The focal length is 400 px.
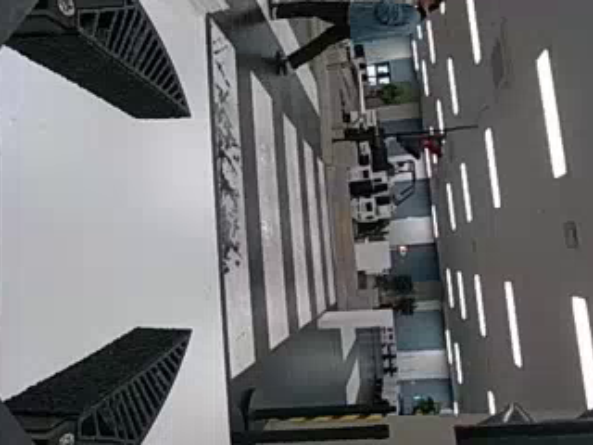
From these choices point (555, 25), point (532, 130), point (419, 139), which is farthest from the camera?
point (419, 139)

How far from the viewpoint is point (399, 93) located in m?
12.881

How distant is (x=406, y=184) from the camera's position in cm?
1326.5

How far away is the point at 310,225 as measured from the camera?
5044 mm

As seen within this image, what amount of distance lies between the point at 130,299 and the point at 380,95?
13.649 m

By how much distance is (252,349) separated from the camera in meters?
2.782

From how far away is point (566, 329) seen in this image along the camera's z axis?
12.697ft

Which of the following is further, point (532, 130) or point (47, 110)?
point (532, 130)

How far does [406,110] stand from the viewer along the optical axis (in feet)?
43.603

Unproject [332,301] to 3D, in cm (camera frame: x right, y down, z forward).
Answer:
(55.5, 117.8, 600.6)

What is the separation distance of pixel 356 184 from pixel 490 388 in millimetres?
5125

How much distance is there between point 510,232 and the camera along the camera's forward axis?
17.972 feet

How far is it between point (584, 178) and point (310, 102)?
12.551 feet

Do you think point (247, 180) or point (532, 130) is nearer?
point (247, 180)

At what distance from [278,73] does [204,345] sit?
409.4 cm

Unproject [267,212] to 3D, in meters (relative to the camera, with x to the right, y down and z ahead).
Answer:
(-0.228, -0.085, 3.398)

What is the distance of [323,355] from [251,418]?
259.2 cm

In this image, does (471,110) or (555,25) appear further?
(471,110)

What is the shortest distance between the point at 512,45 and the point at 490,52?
41.30 inches

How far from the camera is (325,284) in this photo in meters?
5.584

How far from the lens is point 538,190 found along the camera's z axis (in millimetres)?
4271

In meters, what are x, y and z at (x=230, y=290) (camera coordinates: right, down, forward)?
(-0.395, 0.415, 2.519)

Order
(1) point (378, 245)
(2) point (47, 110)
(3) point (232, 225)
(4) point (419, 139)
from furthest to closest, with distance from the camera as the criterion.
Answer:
(1) point (378, 245) → (4) point (419, 139) → (3) point (232, 225) → (2) point (47, 110)
